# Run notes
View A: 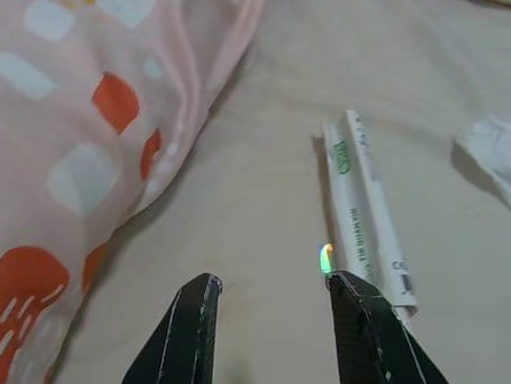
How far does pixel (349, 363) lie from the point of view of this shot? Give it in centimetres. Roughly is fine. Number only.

9

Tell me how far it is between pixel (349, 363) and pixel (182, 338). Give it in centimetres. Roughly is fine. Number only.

4

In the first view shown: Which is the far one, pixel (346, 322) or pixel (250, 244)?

pixel (250, 244)

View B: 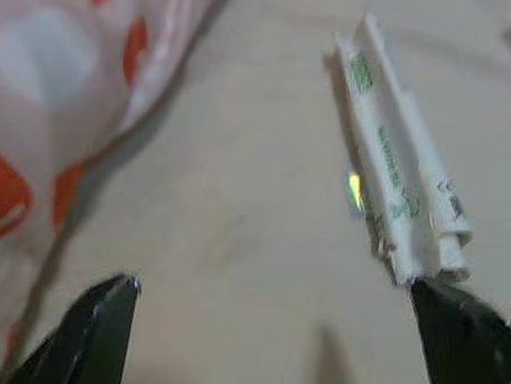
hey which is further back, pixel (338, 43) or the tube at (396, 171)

pixel (338, 43)

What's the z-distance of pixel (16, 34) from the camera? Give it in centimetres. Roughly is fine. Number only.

11

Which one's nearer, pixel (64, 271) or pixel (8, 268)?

pixel (8, 268)

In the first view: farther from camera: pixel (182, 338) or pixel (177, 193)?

pixel (177, 193)

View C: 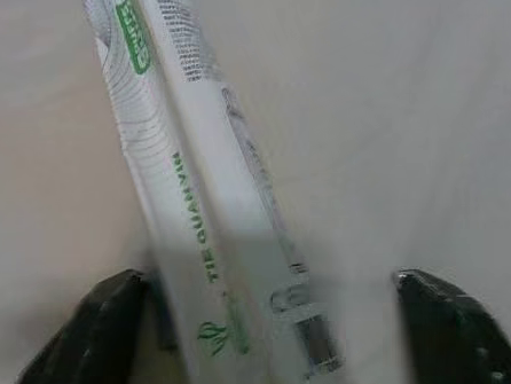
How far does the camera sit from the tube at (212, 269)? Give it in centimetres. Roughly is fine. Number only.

10

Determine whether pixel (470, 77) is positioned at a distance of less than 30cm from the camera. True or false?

True.

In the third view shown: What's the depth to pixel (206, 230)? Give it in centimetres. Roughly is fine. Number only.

10

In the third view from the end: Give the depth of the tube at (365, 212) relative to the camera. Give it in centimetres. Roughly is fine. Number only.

25

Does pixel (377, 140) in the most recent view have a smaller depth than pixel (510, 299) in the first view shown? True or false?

True.

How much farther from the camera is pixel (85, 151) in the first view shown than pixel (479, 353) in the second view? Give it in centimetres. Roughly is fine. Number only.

9

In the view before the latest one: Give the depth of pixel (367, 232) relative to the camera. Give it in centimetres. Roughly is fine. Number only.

19

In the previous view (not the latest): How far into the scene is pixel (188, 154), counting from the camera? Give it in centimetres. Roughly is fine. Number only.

21

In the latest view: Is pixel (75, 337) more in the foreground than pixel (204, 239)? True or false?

True.

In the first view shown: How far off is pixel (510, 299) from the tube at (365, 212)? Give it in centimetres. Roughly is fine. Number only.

8

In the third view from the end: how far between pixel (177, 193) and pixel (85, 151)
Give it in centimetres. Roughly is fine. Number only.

10

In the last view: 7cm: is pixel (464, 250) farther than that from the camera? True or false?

True.

